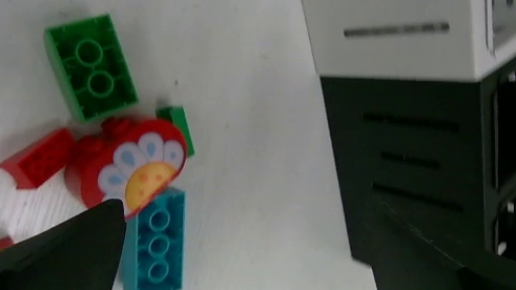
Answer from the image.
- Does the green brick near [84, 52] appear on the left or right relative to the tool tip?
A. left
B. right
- A
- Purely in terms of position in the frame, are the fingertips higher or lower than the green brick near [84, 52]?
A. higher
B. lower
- B
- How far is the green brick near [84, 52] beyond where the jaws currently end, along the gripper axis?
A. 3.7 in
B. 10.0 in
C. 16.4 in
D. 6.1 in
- A
